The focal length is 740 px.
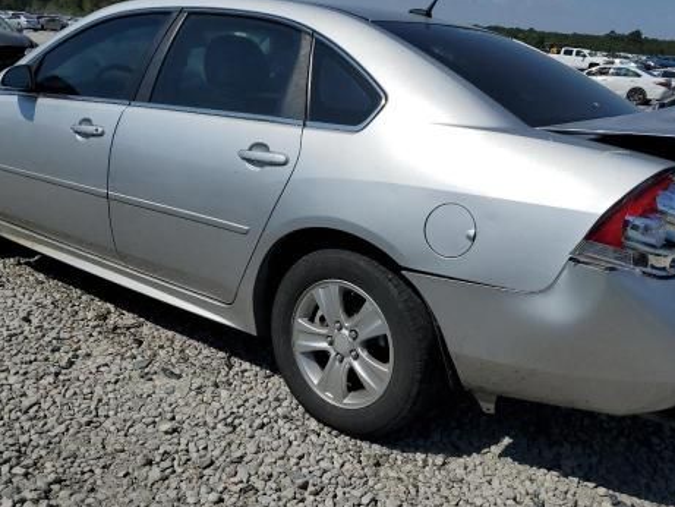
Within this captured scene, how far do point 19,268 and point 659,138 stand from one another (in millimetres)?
3570

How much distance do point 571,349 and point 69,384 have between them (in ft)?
6.62

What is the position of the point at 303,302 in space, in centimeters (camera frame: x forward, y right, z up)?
(282, -13, -19)

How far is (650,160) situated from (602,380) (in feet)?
2.24

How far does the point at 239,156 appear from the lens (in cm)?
287

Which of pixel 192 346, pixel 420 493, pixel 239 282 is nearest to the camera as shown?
pixel 420 493

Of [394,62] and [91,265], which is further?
[91,265]

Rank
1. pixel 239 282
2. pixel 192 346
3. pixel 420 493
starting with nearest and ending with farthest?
pixel 420 493
pixel 239 282
pixel 192 346

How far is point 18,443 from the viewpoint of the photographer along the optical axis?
2.65 metres

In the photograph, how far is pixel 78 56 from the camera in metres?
3.78

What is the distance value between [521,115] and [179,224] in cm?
144

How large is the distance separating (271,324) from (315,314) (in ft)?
0.81

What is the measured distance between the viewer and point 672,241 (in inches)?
85.2

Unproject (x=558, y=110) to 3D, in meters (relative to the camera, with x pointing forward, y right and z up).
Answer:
(2.82, 0.84, 0.54)

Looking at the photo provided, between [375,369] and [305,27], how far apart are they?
4.49ft

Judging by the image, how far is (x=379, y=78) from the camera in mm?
2668

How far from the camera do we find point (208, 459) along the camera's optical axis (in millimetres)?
2638

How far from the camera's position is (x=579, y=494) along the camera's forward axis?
257 cm

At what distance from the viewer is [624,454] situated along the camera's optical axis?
9.24 feet

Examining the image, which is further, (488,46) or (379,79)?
(488,46)

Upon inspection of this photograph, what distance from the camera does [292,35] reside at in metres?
2.98

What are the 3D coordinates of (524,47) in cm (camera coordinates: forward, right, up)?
(350, 88, 97)

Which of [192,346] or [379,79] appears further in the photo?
[192,346]
